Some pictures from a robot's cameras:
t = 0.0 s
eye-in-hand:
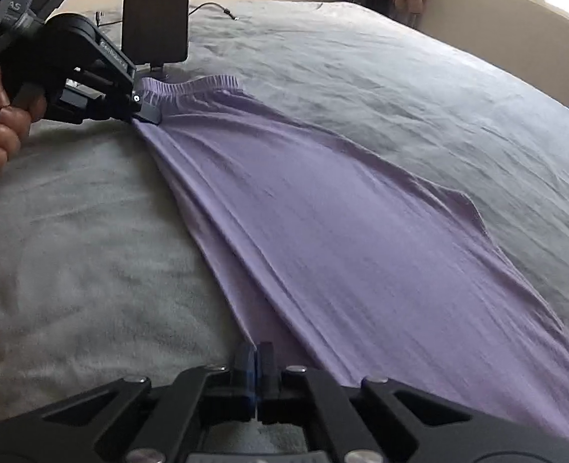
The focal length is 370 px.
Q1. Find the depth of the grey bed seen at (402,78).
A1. About 61.1 cm from the camera.

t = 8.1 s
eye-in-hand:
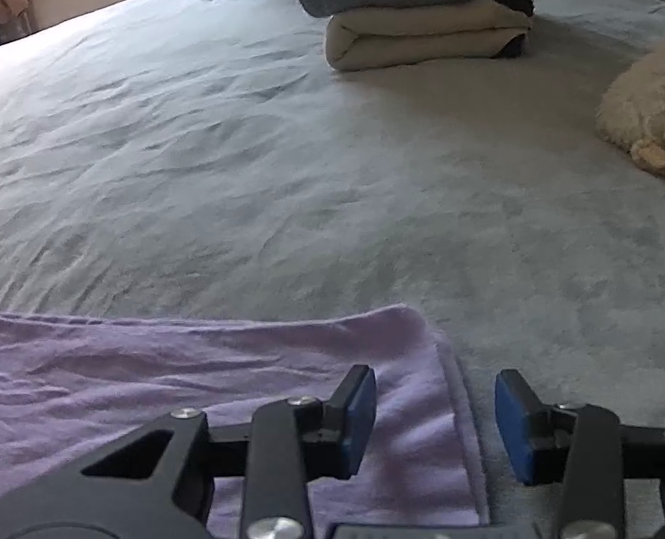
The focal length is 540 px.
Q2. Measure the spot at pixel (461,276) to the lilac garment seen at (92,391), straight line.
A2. ~17.0 cm

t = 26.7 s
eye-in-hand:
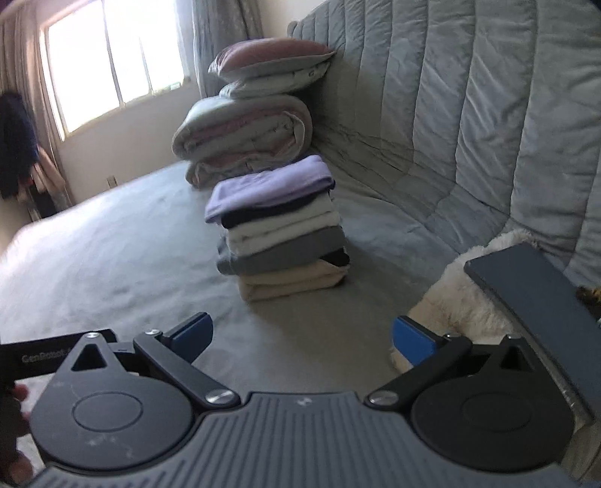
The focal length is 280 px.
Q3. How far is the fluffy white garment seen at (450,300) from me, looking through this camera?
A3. It's about 30.5 cm away.

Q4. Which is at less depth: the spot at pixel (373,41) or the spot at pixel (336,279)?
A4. Going with the spot at pixel (336,279).

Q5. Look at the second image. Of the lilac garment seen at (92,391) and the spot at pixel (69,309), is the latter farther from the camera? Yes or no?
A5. yes

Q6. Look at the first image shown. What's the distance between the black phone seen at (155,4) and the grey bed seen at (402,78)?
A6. Around 43.8 cm.

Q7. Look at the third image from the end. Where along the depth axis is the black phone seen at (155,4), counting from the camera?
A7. I'd say 35.8 cm.

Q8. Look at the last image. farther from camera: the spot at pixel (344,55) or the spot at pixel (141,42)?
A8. Farther: the spot at pixel (141,42)

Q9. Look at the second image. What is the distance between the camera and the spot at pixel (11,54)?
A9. Roughly 128.9 cm.

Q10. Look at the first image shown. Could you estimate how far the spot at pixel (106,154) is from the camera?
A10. 27.0 cm.

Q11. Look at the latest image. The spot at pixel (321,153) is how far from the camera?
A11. Roughly 94.1 cm.

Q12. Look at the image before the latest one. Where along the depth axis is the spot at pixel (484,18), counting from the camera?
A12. Its depth is about 41.9 cm.

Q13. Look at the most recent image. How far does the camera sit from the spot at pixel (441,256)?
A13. Somewhere near 42.0 cm.

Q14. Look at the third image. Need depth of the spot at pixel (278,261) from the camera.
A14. It's about 38.9 cm away.

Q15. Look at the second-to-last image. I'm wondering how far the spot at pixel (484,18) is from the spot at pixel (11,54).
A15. ~146.5 cm

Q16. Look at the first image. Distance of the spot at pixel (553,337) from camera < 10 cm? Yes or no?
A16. no

